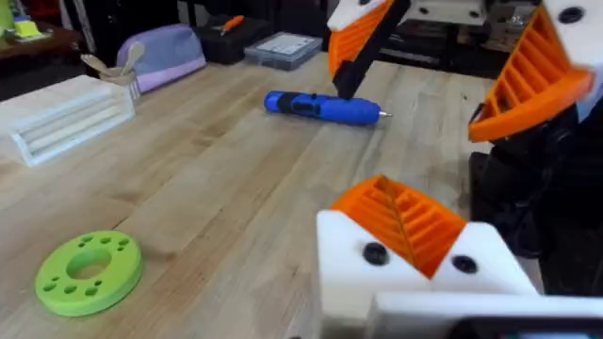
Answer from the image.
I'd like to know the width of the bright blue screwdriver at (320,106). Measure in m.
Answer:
0.044 m wide.
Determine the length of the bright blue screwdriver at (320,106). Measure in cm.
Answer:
I'd put the bright blue screwdriver at (320,106) at 23.1 cm.
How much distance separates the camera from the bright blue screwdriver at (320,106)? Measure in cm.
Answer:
It's about 59.8 cm away.
